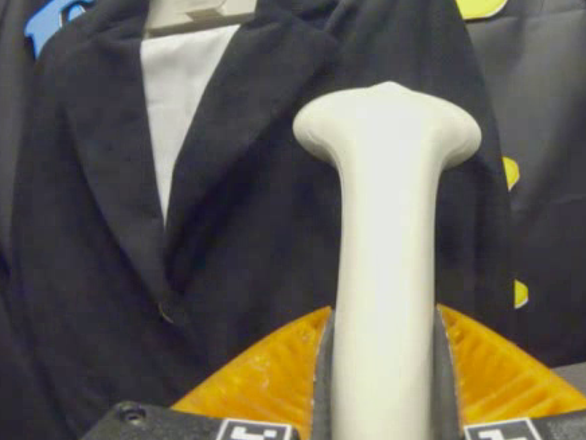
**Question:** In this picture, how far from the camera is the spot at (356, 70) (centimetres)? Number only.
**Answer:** 27.0

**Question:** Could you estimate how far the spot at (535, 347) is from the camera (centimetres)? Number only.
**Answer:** 73.4

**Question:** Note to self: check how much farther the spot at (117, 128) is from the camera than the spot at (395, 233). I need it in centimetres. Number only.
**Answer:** 16.2

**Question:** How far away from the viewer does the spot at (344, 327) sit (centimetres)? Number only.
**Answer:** 12.6

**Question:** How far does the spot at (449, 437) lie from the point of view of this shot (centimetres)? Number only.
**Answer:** 7.6

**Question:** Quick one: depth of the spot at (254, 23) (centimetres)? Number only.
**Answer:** 27.5

